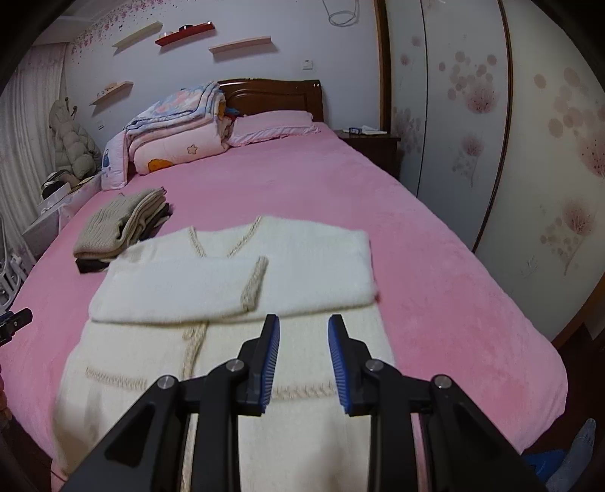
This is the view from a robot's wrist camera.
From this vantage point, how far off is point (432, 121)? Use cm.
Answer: 115.5 centimetres or so.
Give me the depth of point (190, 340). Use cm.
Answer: Approximately 28.5 centimetres.
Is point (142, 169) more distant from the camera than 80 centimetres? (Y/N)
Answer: Y
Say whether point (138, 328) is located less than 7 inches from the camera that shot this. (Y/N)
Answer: N
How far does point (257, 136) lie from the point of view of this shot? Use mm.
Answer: Looks like 1361 millimetres.
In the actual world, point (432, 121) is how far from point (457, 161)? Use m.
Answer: Around 0.368 metres, point to point.
